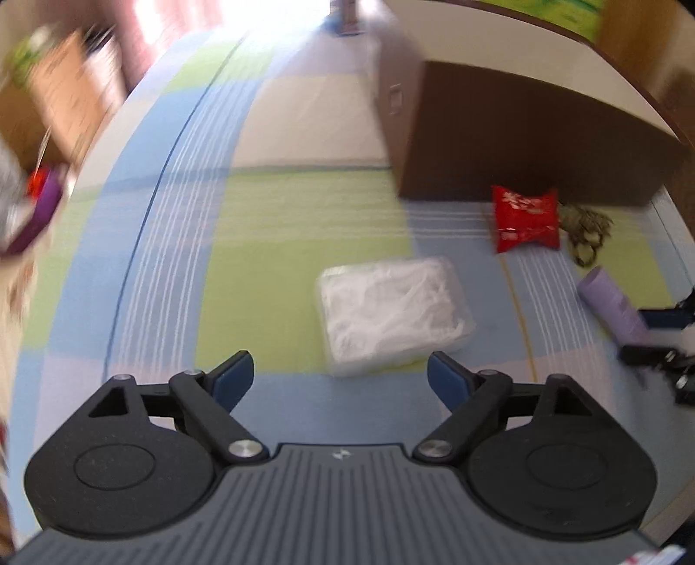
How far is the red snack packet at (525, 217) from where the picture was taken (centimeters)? 21.3
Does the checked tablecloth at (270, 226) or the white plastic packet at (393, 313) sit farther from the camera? checked tablecloth
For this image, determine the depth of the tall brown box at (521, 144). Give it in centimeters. 18.9
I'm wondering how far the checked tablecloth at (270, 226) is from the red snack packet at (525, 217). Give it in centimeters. 19.1
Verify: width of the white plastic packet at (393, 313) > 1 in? yes
